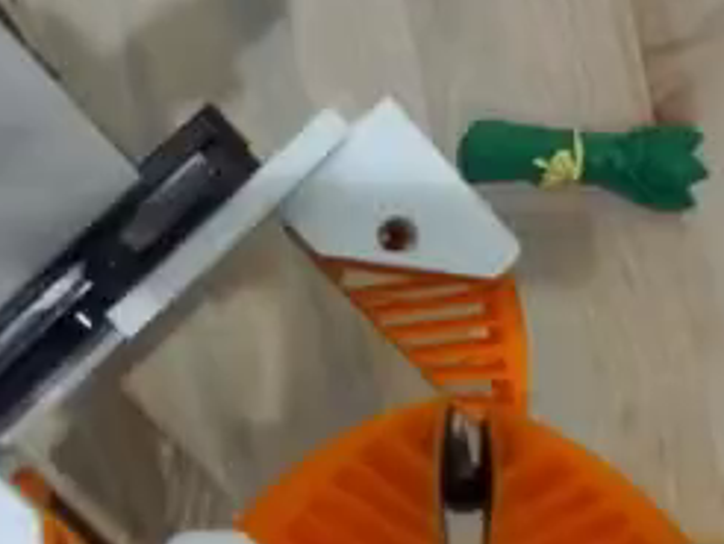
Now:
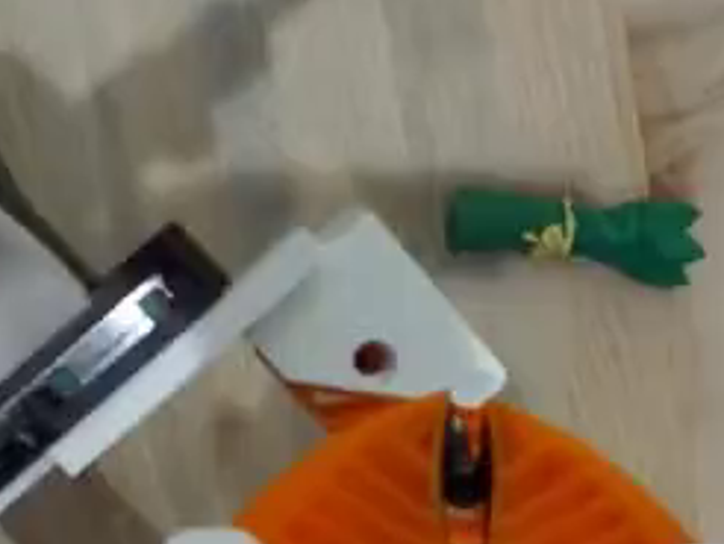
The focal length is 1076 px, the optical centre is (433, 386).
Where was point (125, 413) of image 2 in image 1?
[175, 277]
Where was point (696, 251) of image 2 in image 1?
[701, 171]
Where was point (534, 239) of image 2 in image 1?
[544, 165]
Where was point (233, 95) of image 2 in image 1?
[256, 40]
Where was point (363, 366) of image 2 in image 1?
[388, 241]
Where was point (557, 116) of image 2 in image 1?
[562, 49]
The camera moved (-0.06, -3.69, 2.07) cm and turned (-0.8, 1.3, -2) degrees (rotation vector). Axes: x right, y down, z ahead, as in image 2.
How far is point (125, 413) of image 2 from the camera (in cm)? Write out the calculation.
Same point in image 1: (175, 277)
Lens distortion: small
With the camera's turn undone = (175, 277) rotated by (0.8, -1.3, 2) degrees = (153, 252)
Parallax in y = 252 - 413 = -161 px
Pixels from centre = 252 - 386 = -134 px
Depth = (focal length · move down - pixels from centre · move ahead) / parallax = (1076 · (-3.69) - (-134) · 2.07) / (-161) = (-3970.44 - (-277.38)) / (-161) = -3693.06 / (-161) = 22.9 cm
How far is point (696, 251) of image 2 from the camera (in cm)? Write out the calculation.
Same point in image 1: (701, 171)
Lens distortion: small
With the camera's turn undone = (701, 171) rotated by (0.8, -1.3, 2) degrees = (683, 166)
Parallax in y = 166 - 251 = -85 px
Pixels from centre = 166 - 386 = -220 px
Depth = (focal length · move down - pixels from centre · move ahead) / parallax = (1076 · (-3.69) - (-220) · 2.07) / (-85) = (-3970.44 - (-455.4)) / (-85) = -3515.04 / (-85) = 41.4 cm
